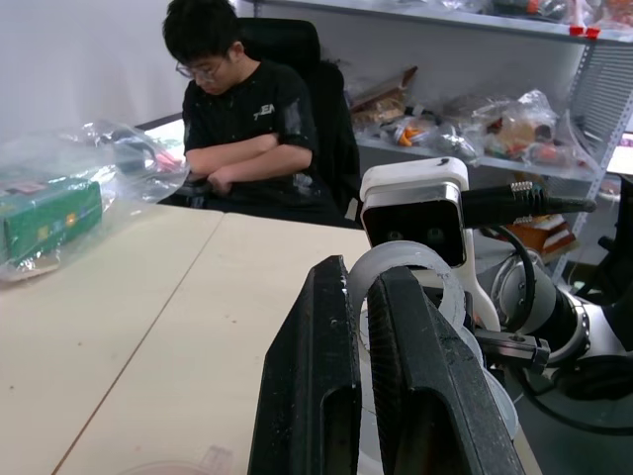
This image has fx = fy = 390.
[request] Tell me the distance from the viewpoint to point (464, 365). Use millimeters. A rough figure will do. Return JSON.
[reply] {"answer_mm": 64}
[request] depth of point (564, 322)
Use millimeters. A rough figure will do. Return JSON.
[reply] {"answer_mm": 297}
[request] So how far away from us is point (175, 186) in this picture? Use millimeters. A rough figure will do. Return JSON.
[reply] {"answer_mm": 659}
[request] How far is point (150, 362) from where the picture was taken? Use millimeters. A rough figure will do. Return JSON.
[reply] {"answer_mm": 378}
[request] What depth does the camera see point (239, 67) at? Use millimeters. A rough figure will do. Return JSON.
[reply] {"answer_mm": 1056}
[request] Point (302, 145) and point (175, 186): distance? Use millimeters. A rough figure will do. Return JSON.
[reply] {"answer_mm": 512}
